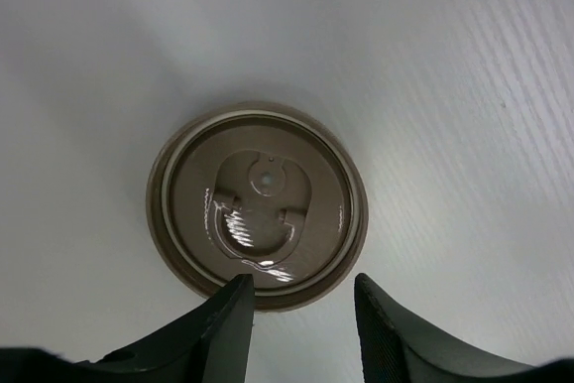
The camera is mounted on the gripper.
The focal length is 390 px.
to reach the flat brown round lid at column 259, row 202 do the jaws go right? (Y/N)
N.

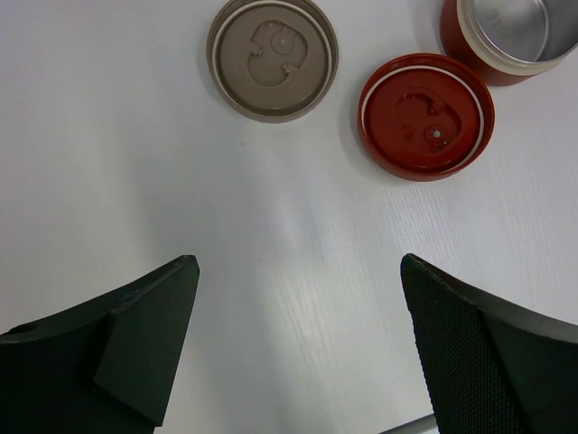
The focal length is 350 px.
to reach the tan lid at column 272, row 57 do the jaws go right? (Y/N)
N.

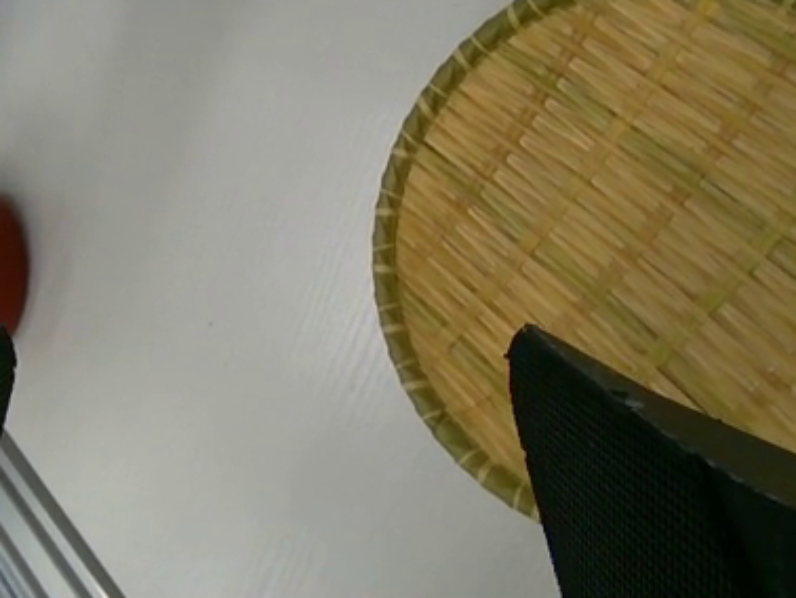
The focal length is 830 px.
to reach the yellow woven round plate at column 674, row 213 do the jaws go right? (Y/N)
Y.

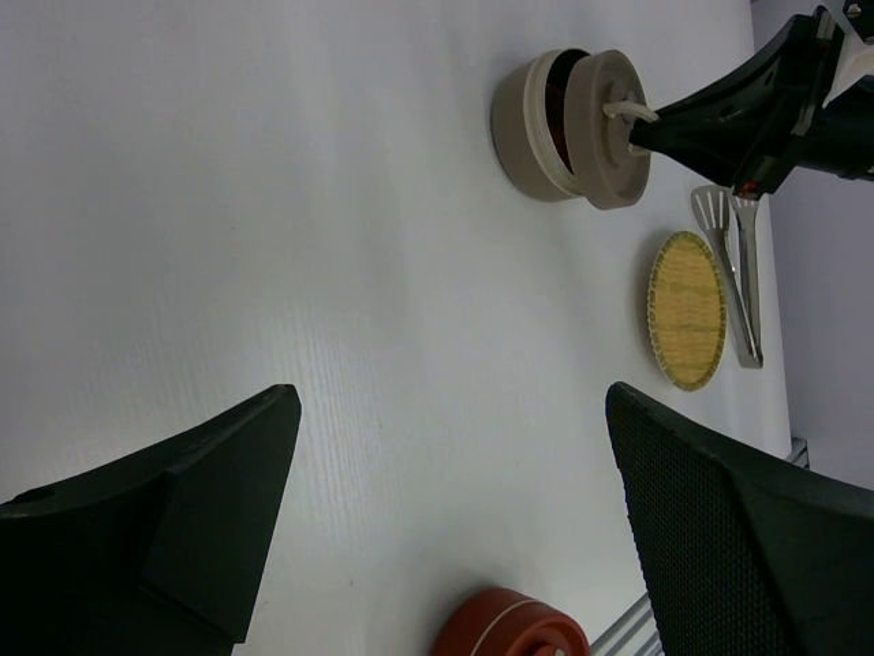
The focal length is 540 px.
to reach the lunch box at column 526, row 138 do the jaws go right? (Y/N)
Y.

